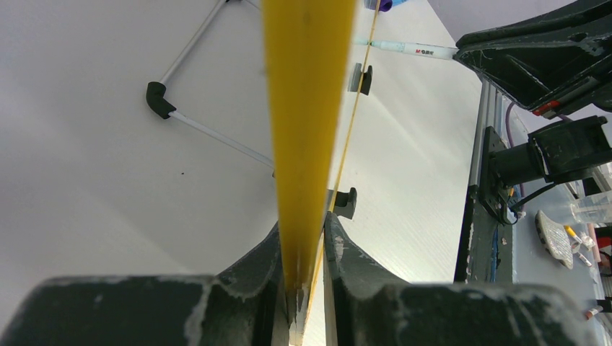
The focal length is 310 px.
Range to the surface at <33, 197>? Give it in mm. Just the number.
152
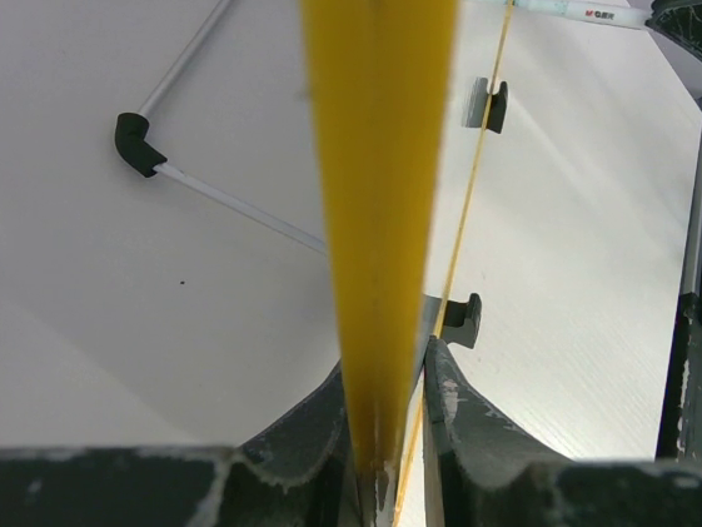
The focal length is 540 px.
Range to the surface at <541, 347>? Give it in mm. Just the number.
305
